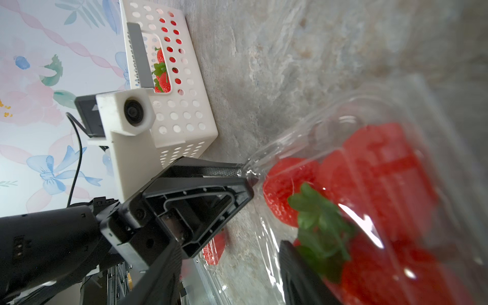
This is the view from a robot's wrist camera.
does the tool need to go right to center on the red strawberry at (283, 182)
Yes.
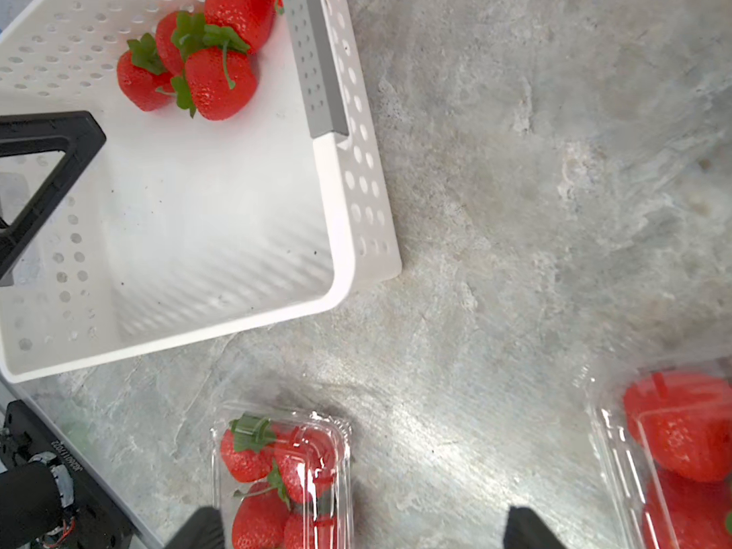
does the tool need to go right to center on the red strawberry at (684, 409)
Yes.
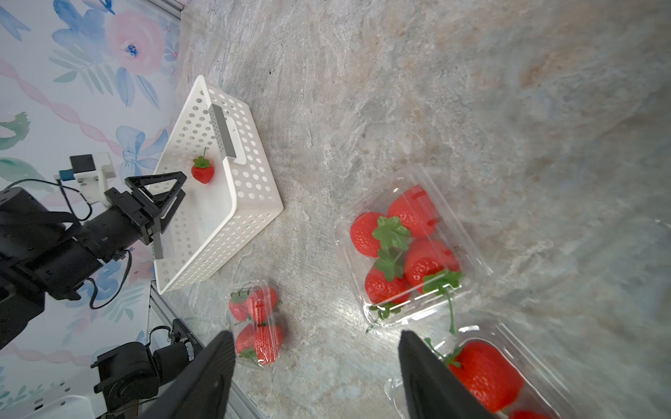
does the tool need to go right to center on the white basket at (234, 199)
No.
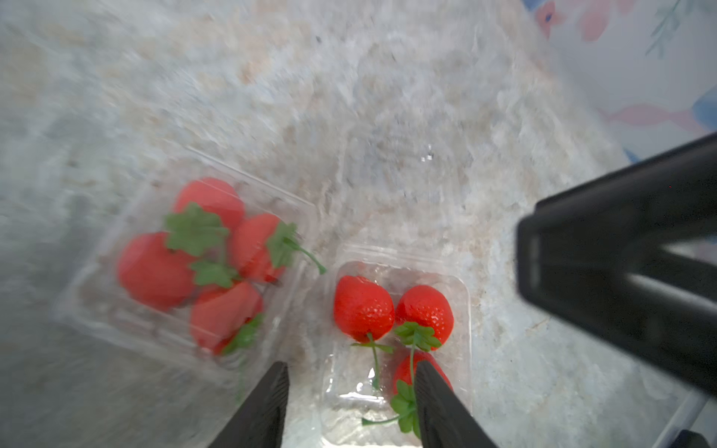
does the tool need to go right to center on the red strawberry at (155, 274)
No.
